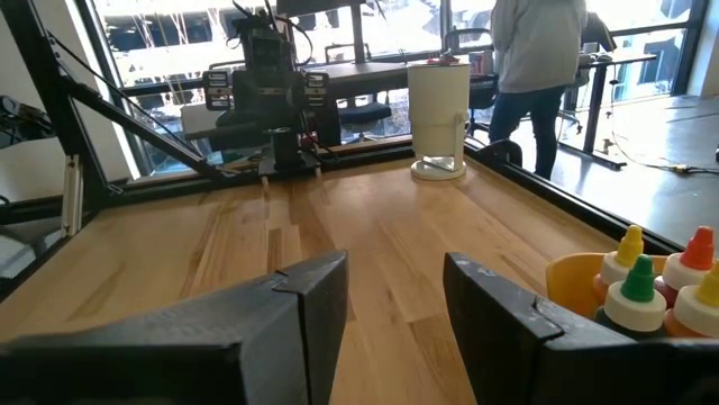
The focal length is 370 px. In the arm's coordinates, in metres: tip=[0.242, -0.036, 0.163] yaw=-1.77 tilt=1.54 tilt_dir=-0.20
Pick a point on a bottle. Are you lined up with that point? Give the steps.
Bottle: pixel (630, 314)
Spot straight below the gripper: below the picture
Error right in the picture ≈ 0.118 m
Error up in the picture ≈ 0.059 m
Picture right, in the arm's axes = (cos(yaw), sin(yaw)) = (cos(-1.77), sin(-1.77)) = (-0.198, -0.980)
Picture up, in the arm's axes = (-sin(yaw), cos(yaw)) = (0.980, -0.198)
Move = error right · picture right + error up · picture up = 0.118 · (-0.198, -0.980) + 0.059 · (0.980, -0.198) = (0.034, -0.127) m
Goal = tip + move = (0.242, -0.036) + (0.034, -0.127) = (0.276, -0.163) m
Length of the move = √(0.034² + (-0.127)²) = 0.131 m
Lined up (within 0.02 m)? 0.131 ≥ 0.02, so no
